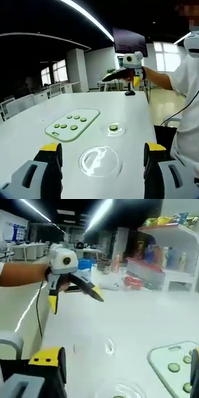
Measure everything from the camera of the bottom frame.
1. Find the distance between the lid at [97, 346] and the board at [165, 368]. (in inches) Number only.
7.4
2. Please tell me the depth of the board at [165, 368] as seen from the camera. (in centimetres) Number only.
27.6
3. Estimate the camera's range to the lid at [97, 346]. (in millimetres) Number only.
362
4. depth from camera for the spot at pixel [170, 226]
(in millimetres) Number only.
845
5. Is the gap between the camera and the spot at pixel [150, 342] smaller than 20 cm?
No.
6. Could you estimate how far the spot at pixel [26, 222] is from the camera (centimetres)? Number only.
547.2
